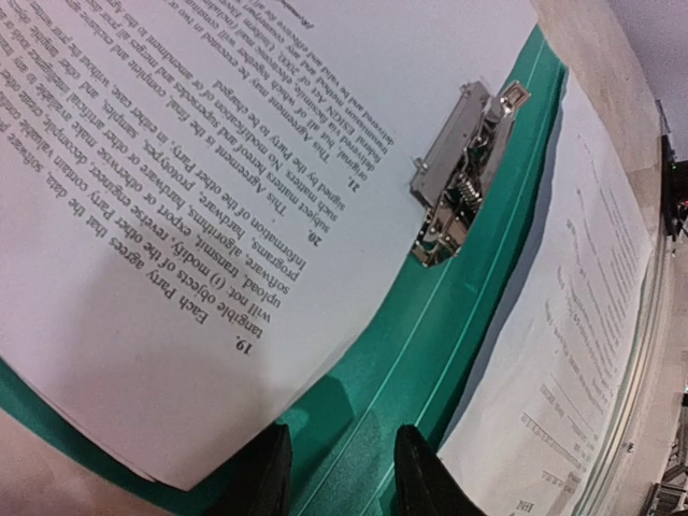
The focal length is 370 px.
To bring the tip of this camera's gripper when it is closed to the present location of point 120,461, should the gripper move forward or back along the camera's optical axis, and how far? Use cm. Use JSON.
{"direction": "back", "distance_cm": 2.0}

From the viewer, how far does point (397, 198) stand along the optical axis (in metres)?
0.117

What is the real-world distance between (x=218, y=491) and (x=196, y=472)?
1.0 cm

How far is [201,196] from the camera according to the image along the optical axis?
87mm

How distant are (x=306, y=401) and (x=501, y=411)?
0.092 metres

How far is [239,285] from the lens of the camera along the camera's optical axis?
0.090 meters

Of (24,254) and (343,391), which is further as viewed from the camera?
(343,391)

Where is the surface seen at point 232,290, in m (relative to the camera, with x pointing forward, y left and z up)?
(0.090, 0.027, -0.010)

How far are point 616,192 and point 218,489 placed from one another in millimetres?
321

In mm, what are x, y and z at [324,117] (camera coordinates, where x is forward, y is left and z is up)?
(105, 5, 41)

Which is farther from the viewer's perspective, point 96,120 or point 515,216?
point 515,216

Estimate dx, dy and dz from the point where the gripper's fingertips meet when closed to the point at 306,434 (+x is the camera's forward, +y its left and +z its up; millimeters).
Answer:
(7, 11, -2)

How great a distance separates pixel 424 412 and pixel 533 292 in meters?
0.079

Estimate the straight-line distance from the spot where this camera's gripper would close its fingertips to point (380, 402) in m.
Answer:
0.024

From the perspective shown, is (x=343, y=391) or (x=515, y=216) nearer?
(x=343, y=391)

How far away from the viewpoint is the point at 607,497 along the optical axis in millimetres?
242

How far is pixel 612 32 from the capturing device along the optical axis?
1.117 ft

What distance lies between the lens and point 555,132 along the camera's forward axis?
18.5cm

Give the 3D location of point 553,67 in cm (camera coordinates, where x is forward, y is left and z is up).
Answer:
(19.9, -14.5, 12.7)

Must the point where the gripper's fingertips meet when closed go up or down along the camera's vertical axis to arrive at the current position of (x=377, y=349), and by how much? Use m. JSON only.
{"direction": "up", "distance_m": 0.021}

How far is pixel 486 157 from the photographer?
13.2 centimetres

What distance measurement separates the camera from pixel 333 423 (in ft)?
0.343

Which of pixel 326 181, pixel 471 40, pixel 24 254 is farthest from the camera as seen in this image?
pixel 471 40

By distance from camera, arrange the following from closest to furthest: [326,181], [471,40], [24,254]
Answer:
1. [24,254]
2. [326,181]
3. [471,40]

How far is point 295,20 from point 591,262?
8.50 inches

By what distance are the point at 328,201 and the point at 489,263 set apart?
0.257 feet

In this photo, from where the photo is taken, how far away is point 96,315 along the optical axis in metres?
0.073
